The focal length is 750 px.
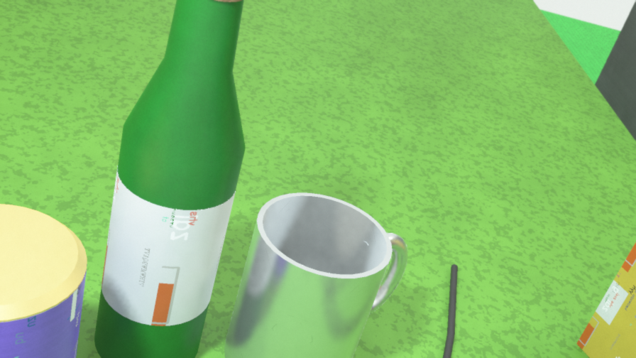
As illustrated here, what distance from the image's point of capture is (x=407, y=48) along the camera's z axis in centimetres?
98.5

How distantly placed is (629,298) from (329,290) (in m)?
0.233

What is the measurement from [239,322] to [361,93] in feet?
1.473

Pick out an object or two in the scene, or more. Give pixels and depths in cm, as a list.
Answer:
- mug (304, 296): 38.2 cm

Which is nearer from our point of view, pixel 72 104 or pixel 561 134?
pixel 72 104

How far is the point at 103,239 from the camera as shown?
503 millimetres

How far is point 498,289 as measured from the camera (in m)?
0.570

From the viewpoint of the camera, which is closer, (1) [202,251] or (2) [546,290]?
(1) [202,251]

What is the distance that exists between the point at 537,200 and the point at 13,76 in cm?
49.2

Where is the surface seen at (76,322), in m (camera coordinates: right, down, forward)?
(-0.104, 0.061, 0.322)

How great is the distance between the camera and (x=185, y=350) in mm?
415

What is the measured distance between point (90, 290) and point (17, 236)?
149 millimetres

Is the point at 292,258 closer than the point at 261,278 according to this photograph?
No

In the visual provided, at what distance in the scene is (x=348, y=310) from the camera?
0.391 meters

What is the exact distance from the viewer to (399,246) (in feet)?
1.464

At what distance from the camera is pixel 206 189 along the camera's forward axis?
13.92 inches

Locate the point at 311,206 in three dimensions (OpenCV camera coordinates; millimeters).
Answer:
(-4, 16, 438)

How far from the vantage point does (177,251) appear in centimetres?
36.8
